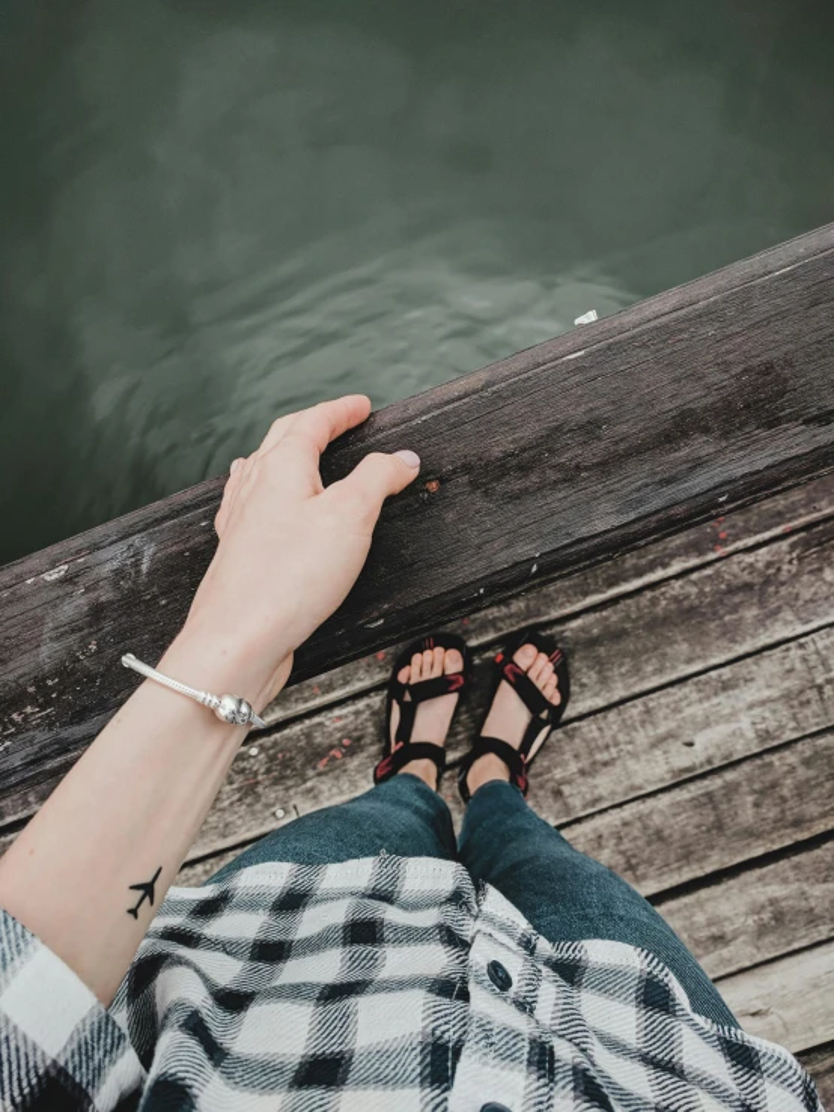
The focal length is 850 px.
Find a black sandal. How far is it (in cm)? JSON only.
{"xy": [533, 706], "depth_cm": 95.3}
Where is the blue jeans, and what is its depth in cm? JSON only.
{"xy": [494, 859], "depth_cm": 75.2}
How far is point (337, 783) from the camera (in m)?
1.004
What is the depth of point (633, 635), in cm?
98.4
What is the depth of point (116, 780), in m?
0.520
